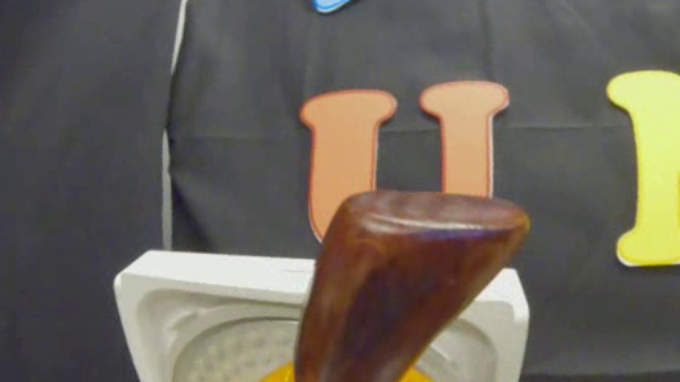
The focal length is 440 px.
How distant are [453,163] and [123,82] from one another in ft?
1.99

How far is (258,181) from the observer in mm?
629

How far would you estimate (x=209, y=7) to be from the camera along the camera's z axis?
718mm

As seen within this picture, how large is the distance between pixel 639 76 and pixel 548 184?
0.818 feet

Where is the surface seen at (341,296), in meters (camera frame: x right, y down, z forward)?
(0.000, 0.021, 0.071)

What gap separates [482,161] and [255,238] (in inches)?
13.68

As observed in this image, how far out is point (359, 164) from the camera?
0.60m

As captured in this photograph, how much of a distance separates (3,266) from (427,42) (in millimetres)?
886

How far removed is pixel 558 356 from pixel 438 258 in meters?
0.56

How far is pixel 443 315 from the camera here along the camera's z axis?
7.0 cm

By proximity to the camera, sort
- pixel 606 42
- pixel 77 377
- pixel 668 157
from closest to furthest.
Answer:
pixel 668 157 < pixel 606 42 < pixel 77 377

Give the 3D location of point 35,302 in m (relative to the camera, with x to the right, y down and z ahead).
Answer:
(-0.599, 0.248, 0.640)

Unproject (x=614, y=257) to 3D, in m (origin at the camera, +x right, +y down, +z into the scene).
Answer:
(0.372, 0.102, 0.478)

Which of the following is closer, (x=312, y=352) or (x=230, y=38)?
(x=312, y=352)

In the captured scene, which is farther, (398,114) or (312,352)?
(398,114)

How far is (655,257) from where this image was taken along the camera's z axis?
0.45 metres

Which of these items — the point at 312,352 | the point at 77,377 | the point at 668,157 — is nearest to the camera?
the point at 312,352

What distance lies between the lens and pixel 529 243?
51.8 cm

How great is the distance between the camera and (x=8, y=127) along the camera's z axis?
0.62m

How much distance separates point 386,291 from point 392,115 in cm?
55.2

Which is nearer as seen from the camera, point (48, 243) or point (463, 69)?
point (463, 69)

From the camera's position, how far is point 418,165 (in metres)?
0.58

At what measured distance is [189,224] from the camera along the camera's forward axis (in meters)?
0.66
